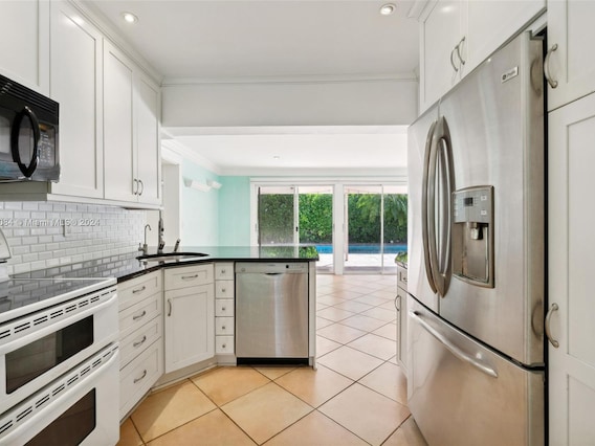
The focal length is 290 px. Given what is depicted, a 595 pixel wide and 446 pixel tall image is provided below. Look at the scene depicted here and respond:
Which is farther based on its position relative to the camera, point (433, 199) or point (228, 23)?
point (228, 23)

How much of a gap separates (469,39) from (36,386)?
215 centimetres

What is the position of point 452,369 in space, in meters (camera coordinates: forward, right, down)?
(1.24, 0.65, 0.62)

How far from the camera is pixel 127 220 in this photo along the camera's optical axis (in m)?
2.68

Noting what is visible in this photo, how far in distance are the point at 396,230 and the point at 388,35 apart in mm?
5314

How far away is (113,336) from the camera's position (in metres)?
1.47

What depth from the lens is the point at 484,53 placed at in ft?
3.74

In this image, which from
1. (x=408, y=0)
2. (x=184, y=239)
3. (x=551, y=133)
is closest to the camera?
(x=551, y=133)

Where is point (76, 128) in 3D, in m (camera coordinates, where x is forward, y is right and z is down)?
(1.69, -1.26, -0.54)

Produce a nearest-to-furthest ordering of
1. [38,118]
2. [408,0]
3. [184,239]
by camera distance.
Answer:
1. [38,118]
2. [408,0]
3. [184,239]

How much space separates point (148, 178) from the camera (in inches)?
96.8

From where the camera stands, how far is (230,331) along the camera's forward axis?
2428 millimetres

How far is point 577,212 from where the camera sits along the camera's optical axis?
0.77 meters

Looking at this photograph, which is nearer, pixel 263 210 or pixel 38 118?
pixel 38 118

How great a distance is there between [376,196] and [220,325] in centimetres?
531

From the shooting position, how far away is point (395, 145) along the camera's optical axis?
4624mm

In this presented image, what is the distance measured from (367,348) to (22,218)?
2.78 meters

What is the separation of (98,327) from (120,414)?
0.67 metres

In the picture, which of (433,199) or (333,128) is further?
(333,128)

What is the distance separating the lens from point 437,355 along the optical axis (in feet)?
4.42

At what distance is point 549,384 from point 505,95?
90cm

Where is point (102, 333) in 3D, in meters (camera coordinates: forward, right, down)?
(1.39, -0.92, 0.52)

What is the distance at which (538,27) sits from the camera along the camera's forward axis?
0.90 meters
